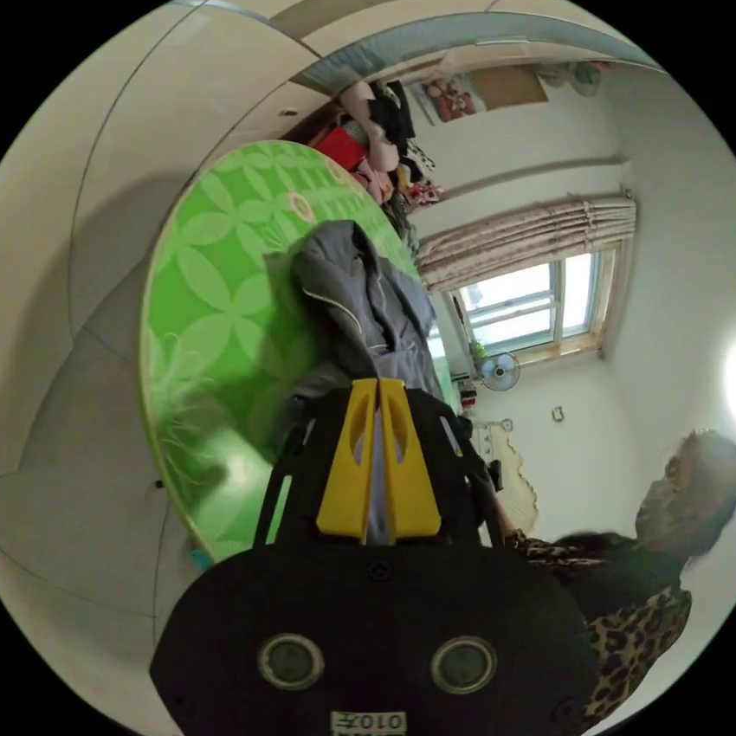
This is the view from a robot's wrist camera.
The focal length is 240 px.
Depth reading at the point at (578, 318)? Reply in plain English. Estimated at 2.92 metres.
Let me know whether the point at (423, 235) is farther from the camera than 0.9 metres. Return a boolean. true
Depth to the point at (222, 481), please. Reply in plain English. 0.16 metres.
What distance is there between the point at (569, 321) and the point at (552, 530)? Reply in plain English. My estimate is 3.07 metres.
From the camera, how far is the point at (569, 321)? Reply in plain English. I'd estimate 3.03 metres.
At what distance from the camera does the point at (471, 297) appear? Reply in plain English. About 3.13 metres from the camera.
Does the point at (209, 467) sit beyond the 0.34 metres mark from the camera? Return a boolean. false
